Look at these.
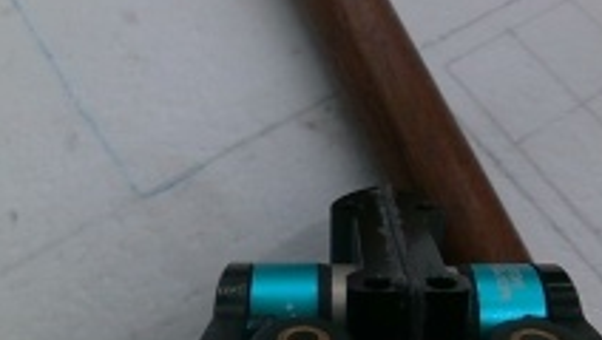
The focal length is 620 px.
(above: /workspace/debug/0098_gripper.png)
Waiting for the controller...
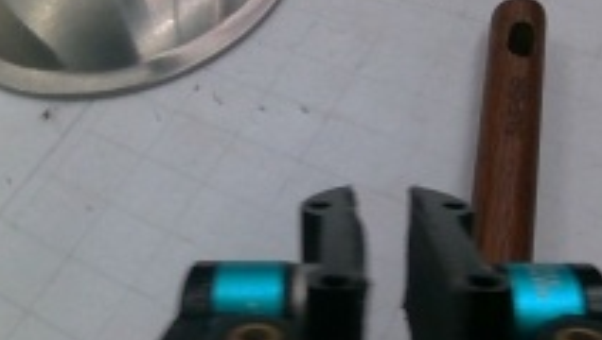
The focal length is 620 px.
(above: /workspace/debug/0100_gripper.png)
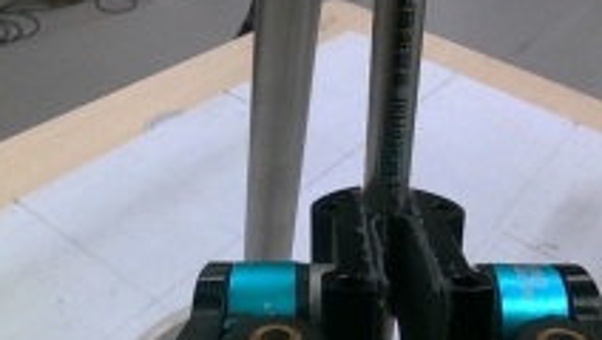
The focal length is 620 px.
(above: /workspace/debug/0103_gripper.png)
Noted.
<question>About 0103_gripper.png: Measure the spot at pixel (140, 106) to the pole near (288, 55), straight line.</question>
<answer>Approx. 15.7 inches</answer>
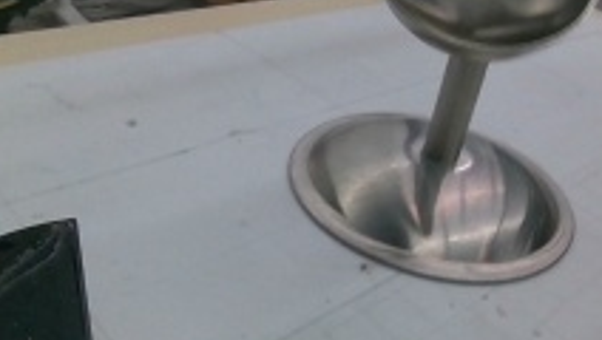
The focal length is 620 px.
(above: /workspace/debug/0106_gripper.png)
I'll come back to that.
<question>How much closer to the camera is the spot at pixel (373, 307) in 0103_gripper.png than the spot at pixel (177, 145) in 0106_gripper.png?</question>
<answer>9.6 inches</answer>
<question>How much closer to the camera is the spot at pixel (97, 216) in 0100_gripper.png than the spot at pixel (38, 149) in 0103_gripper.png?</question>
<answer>11.4 inches</answer>
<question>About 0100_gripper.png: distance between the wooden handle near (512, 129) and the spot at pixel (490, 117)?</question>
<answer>Approx. 0.3 inches</answer>
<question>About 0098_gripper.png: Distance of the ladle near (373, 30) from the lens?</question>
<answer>Approx. 4.4 inches</answer>
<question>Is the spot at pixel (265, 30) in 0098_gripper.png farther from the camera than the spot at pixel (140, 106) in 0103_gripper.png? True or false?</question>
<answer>False</answer>
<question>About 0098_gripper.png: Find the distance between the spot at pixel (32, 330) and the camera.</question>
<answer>Approx. 4.1 inches</answer>
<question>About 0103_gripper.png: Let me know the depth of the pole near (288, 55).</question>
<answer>Approx. 6.7 inches</answer>
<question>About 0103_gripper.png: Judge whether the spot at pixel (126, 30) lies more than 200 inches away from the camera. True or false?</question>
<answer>False</answer>
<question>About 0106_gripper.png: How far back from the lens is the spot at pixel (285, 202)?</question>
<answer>Approx. 11.5 inches</answer>
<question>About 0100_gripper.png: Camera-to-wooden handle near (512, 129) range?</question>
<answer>Approx. 7.1 inches</answer>
